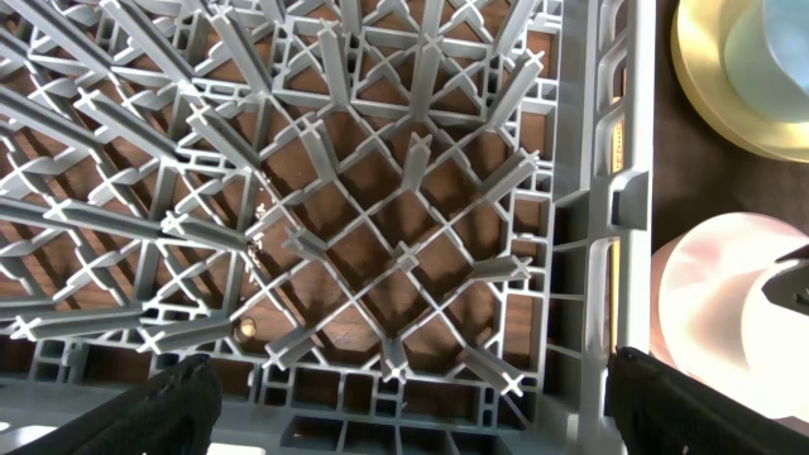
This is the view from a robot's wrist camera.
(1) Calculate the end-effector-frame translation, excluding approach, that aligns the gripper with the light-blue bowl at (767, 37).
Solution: right: 23.1 centimeters and up: 6.7 centimeters
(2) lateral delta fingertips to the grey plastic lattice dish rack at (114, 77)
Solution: left: 19.3 centimeters
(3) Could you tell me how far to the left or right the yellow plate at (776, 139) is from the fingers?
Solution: right: 27.1 centimeters
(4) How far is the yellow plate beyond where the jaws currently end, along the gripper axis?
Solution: 22.6 centimeters
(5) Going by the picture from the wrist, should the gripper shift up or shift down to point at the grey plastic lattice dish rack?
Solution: up
